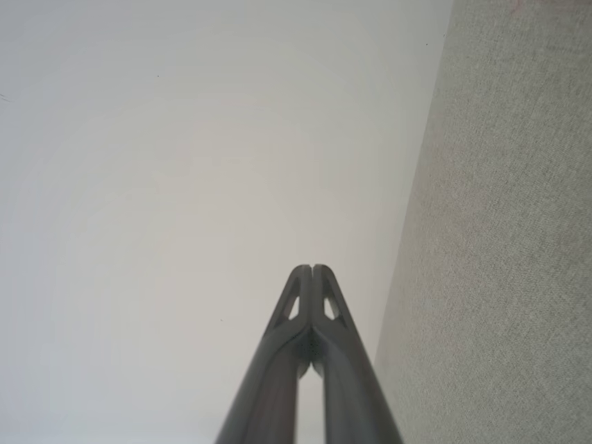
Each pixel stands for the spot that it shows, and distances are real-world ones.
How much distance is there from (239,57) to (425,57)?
0.302 metres

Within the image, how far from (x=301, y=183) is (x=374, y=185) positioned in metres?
0.138

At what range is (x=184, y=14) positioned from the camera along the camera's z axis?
0.534m

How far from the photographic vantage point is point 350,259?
704 millimetres

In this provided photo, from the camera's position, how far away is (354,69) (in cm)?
57.3

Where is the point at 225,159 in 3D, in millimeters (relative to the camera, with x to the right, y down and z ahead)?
(-124, -108, 613)

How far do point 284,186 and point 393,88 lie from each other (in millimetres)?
250

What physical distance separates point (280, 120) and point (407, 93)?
0.724 feet

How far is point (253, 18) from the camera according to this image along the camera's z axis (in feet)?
1.785

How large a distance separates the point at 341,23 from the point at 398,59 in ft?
0.349

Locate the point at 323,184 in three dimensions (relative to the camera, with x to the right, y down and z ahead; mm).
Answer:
(50, -69, 643)

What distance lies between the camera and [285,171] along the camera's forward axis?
629 millimetres

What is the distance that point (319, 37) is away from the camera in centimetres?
55.6

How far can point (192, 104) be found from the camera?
57.9cm

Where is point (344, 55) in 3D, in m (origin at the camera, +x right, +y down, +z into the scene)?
(0.079, -0.268, 0.566)

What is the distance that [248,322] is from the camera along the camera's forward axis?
718 mm

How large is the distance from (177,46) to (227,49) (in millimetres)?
76

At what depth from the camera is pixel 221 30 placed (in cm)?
54.8
